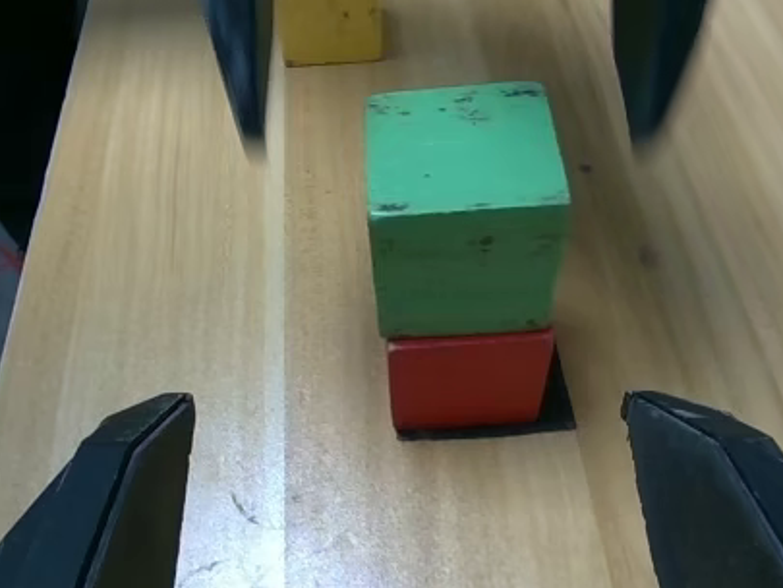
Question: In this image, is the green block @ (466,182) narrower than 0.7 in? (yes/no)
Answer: no

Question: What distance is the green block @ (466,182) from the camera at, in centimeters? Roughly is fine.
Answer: 15 cm

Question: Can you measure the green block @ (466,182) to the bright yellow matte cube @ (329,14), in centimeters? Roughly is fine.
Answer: 17 cm

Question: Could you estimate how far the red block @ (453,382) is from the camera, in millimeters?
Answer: 192 mm

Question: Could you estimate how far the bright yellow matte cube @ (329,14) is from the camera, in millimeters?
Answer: 288 mm

